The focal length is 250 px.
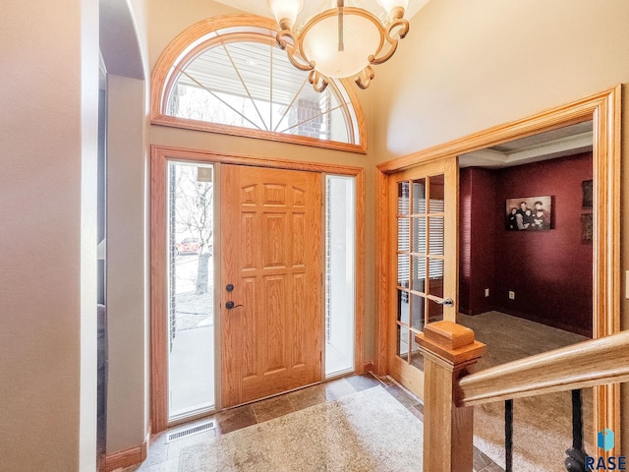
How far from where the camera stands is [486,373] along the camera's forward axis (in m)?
0.70

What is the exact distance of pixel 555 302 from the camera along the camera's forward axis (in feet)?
12.7

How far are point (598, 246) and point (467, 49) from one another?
4.93 feet

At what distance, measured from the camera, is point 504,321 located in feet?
13.7

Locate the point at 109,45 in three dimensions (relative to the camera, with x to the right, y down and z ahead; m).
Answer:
(-1.13, -1.05, 1.40)

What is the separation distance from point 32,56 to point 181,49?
6.12 feet

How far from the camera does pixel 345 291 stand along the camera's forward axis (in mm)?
2984

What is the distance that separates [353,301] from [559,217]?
11.8 feet

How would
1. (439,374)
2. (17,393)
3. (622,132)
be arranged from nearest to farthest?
(17,393), (439,374), (622,132)

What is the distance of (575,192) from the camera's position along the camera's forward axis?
12.0 ft

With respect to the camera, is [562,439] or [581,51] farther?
[562,439]

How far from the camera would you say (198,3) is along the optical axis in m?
2.03

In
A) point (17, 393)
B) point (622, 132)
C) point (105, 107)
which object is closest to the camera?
point (17, 393)

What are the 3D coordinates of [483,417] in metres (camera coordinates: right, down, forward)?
(1.37, 1.47, 2.06)

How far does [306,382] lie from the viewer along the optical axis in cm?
247

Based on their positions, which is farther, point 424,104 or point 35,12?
point 424,104

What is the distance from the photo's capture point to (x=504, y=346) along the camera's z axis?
3.33m

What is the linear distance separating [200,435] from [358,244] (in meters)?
2.06

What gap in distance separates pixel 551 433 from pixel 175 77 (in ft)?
13.1

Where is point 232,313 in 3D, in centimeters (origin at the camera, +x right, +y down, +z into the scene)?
(-70, 66, 218)

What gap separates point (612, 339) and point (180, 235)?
8.66ft

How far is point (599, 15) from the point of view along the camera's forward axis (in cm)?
122

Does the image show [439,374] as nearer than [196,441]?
Yes
